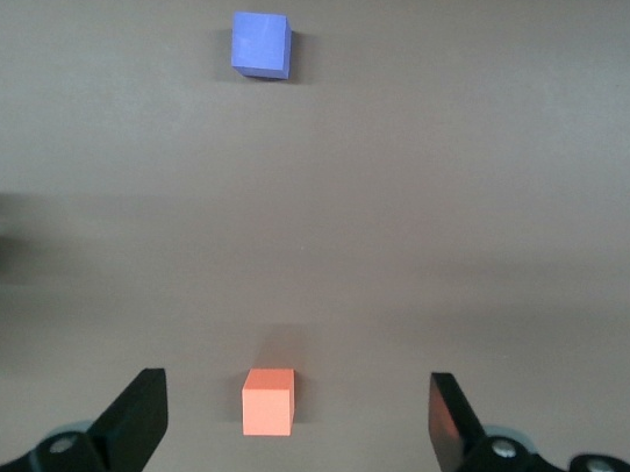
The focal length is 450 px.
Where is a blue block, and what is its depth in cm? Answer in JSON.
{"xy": [260, 45], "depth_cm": 49.8}
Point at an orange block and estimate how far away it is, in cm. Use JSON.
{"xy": [267, 394], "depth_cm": 57.0}
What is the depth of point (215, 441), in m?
0.640
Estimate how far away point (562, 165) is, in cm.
58.1
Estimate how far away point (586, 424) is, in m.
0.634
